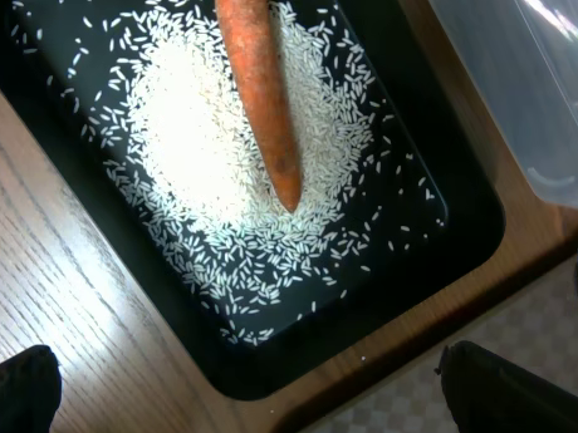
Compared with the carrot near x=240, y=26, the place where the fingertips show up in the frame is lower.
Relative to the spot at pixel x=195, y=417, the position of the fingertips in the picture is higher.
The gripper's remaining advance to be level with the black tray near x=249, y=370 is 0.11 meters.
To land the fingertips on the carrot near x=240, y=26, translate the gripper 0.00 meters to the left, 0.07 meters up and 0.16 meters forward.
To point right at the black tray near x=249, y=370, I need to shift 0.00 meters to the right and 0.12 meters down.
